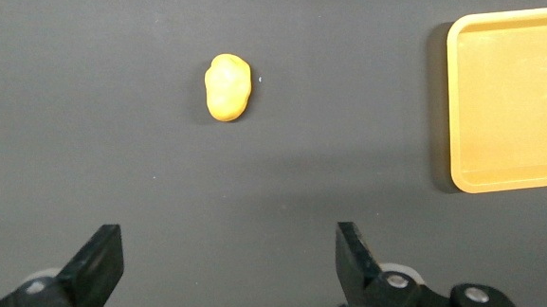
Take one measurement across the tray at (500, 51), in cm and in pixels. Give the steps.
True size ~ 25.9 cm
Edge pixels: (500, 12), (500, 189)
Size in pixels = 189 - 12 = 177 px
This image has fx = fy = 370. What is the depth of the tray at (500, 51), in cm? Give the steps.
Depth = focal length * true size / size in pixels = 370 * 25.9 / 177 = 54.1 cm
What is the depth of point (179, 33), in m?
0.538
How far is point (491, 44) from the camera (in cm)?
54.8
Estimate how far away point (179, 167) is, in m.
0.558
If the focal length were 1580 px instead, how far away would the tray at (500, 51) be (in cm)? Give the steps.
Depth = focal length * true size / size in pixels = 1580 * 25.9 / 177 = 231.2 cm
